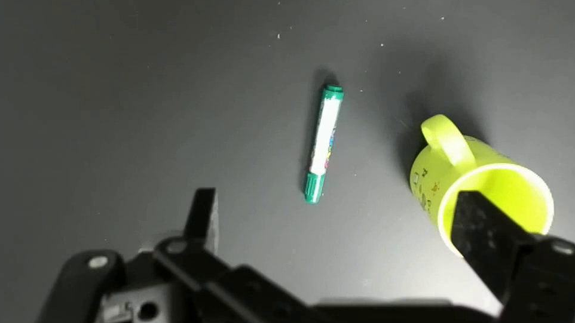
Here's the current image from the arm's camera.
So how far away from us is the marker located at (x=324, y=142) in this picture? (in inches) 16.6 inches
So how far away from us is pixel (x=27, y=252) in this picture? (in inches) 19.2 inches
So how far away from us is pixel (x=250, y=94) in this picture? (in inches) 16.7 inches
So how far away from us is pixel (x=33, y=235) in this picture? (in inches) 18.9 inches
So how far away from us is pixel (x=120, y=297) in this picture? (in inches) 4.0 inches
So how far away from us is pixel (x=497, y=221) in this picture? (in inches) 5.4 inches
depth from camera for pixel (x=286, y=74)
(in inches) 16.4 inches
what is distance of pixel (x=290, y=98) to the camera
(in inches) 16.7 inches
